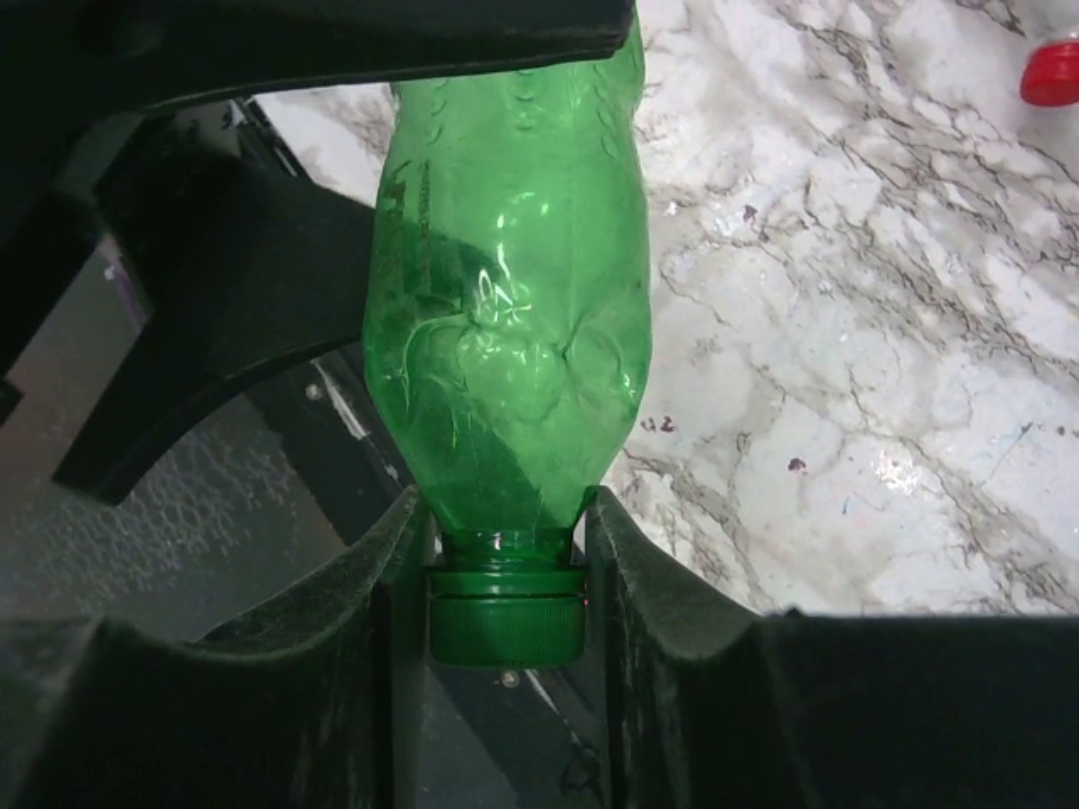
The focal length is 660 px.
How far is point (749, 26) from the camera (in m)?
0.387
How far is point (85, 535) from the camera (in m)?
0.532
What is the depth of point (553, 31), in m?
0.101
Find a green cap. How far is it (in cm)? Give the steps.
Location: (496, 619)
Edges: (430, 619), (583, 617)
Apparent size = √((583 - 430)² + (619 - 617)²) = 153 px
Real size ≈ 2.8 cm
Depth = focal length · real size / apparent size = 660 · 2.8 / 153 = 12.1 cm
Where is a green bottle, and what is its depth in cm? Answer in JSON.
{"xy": [508, 337], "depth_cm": 11.4}
